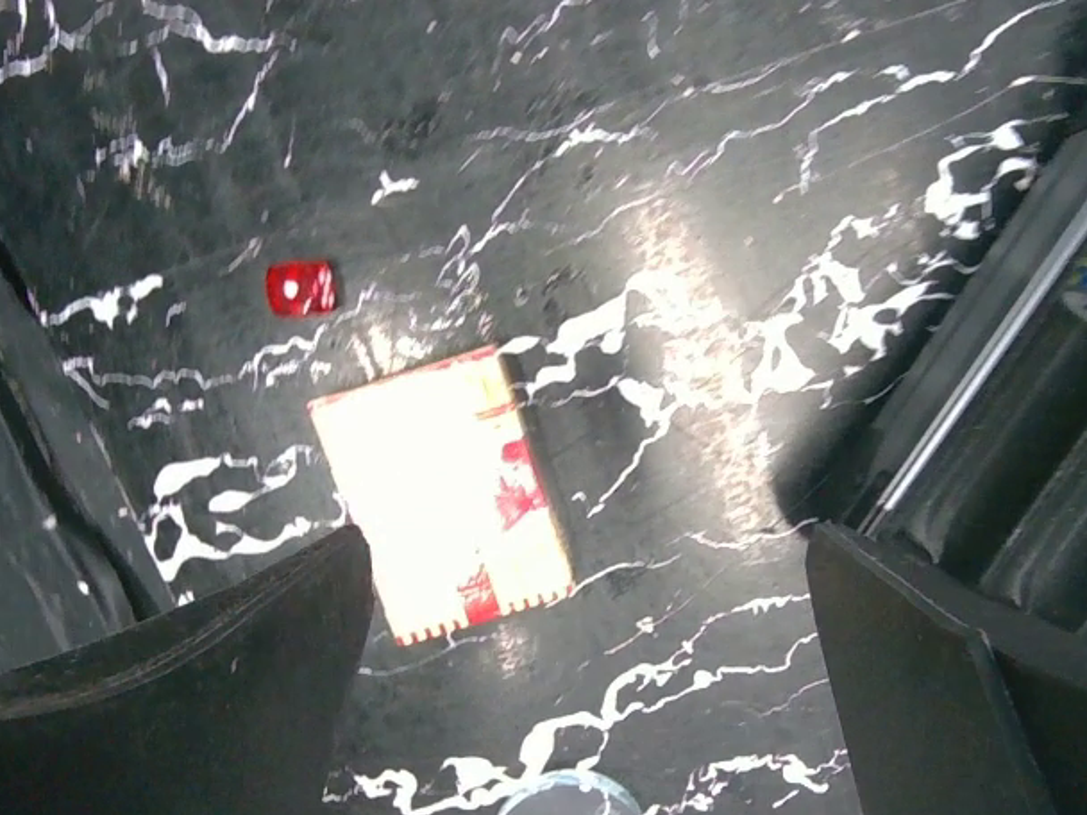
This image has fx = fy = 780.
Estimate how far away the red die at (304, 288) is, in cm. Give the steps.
Actual size ≈ 2.2 cm
Opposite edges: (267, 288), (335, 288)
Size in pixels = 335 - 267 = 68 px
Depth = focal length * actual size / size in pixels = 780 * 2.2 / 68 = 25.2 cm
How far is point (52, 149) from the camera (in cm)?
25.8
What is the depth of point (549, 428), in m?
0.282
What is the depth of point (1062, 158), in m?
0.256
